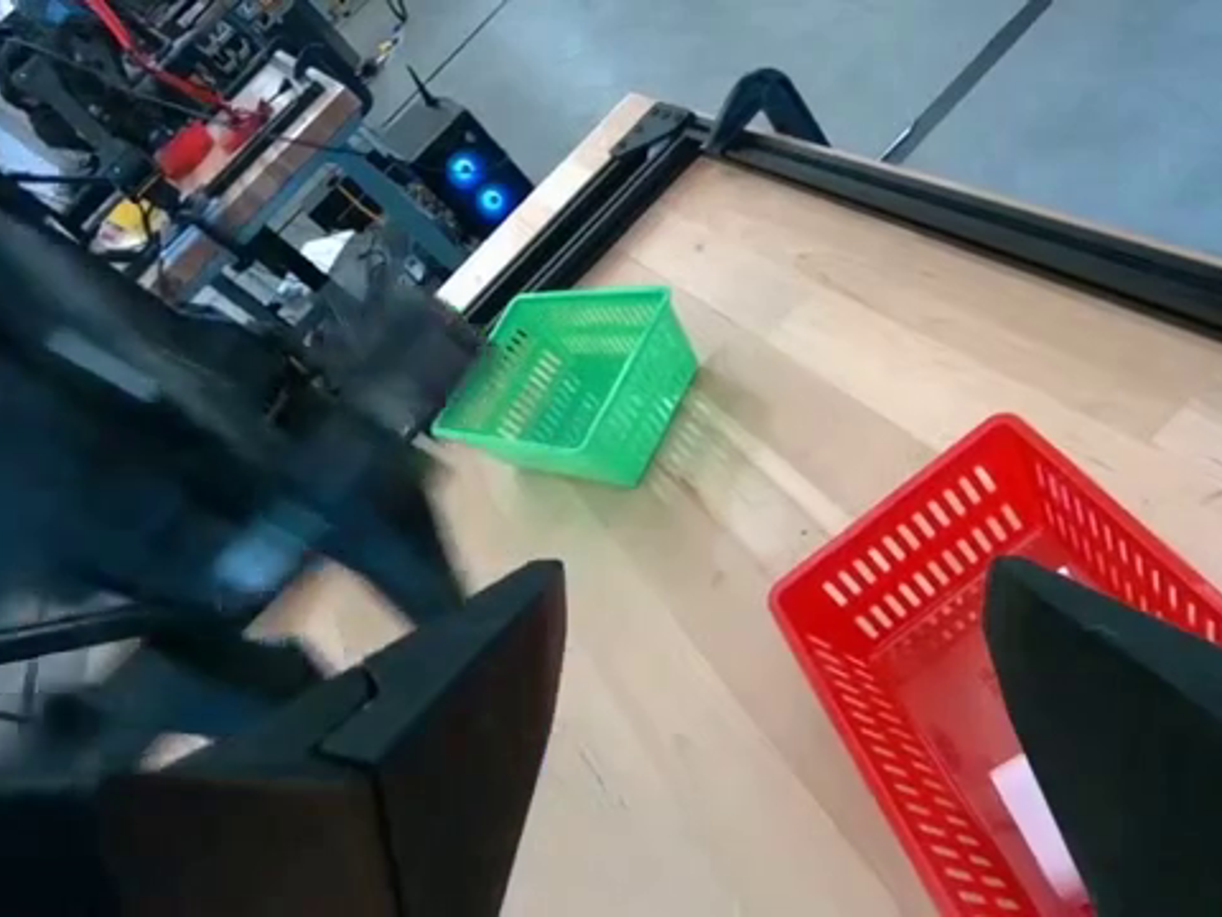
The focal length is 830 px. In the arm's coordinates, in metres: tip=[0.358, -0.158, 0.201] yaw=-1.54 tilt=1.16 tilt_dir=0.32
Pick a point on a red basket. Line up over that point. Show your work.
Red basket: at (877, 607)
Where the gripper would land: (1137, 914)
Offset right in the image ≈ -0.058 m
Offset up in the image ≈ 0.110 m
Image right, in the arm's axes = (cos(yaw), sin(yaw)) = (cos(-1.54), sin(-1.54)) = (0.031, -1.000)
Image up, in the arm's axes = (-sin(yaw), cos(yaw)) = (1.000, 0.031)
Move = offset right × image right + offset up × image up = -0.058 × (0.031, -1.000) + 0.110 × (1.000, 0.031) = (0.108, 0.061) m
Target = tip + move = (0.358, -0.158) + (0.108, 0.061) = (0.466, -0.097) m
Distance to move = √(0.108² + 0.061²) = 0.124 m
Lined up already (within 0.02 m)? 0.124 ≥ 0.02, so no
